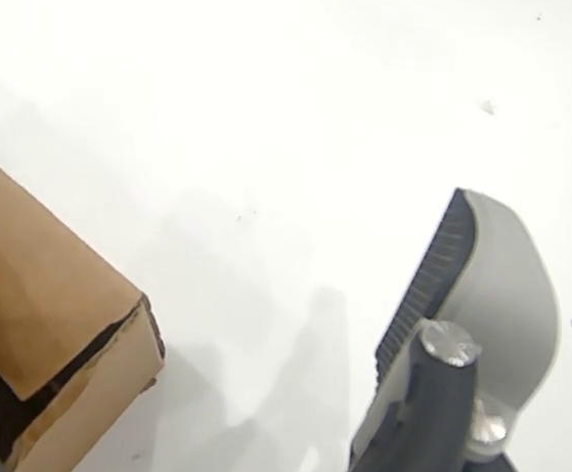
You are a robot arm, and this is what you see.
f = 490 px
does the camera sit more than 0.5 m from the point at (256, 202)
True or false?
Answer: False
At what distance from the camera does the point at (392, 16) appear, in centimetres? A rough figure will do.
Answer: About 29 cm
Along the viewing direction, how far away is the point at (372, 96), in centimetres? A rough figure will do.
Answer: About 26 cm
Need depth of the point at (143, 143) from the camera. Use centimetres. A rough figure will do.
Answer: About 22 cm
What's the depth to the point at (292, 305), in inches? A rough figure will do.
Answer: About 8 in
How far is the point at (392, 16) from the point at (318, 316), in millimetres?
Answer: About 183 mm
